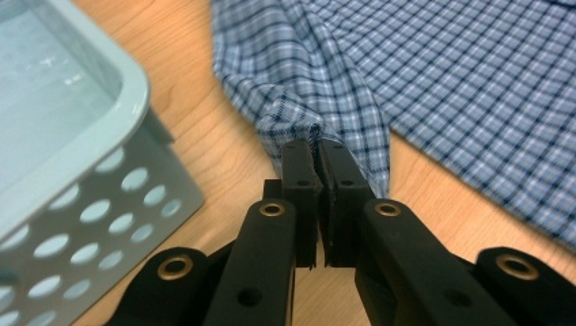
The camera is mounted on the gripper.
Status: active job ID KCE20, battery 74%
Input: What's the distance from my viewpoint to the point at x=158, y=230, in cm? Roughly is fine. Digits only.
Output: 13
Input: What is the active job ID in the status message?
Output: The active job ID is KCE20.
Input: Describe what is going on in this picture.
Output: A black gripper is pinching part of a blue and white checked cloth that lies on a light wood-coloured surface. A pale grey plastic basket with holes in its side stands on the left.
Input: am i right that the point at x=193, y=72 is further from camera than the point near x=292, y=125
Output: yes
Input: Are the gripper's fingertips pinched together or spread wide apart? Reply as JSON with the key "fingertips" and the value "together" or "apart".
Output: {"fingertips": "together"}
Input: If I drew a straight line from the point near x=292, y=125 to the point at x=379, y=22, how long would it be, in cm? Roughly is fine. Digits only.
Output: 11
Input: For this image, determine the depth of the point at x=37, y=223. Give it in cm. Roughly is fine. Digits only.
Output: 8
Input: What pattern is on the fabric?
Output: The fabric has a blue and white checked pattern.
